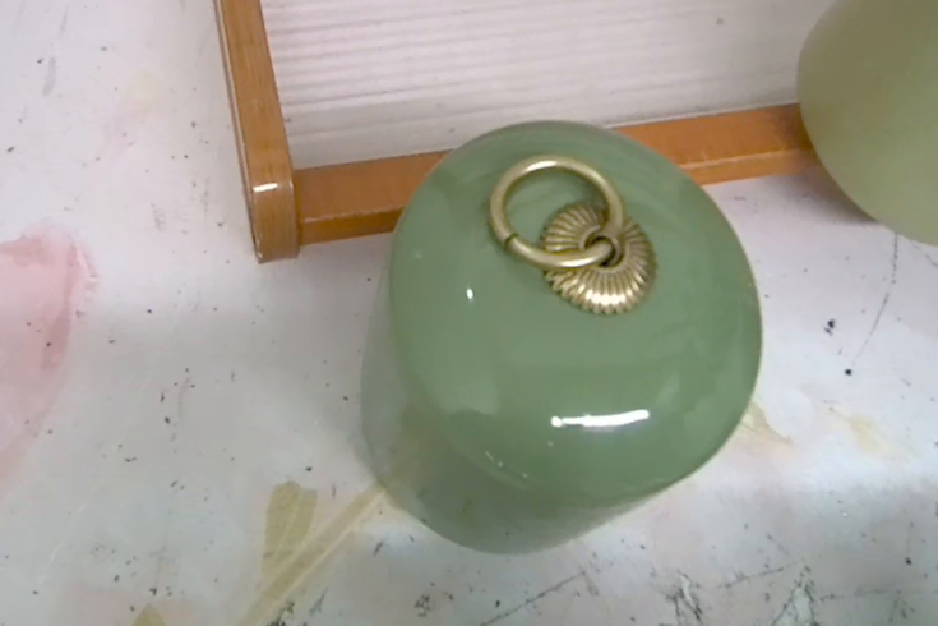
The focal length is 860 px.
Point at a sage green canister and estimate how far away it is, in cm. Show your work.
Location: (554, 376)
Endpoints: (379, 301), (752, 389)
Span in the image = sqrt((752 - 379)^2 + (389 - 301)^2) = 383 px
Physical span ≈ 7.1 cm
Distance from the camera = focal length * physical span / span in the image = 860 * 7.1 / 383 = 15.9 cm
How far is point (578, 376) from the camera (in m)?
0.151
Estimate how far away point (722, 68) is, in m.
0.287
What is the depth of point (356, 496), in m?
0.222
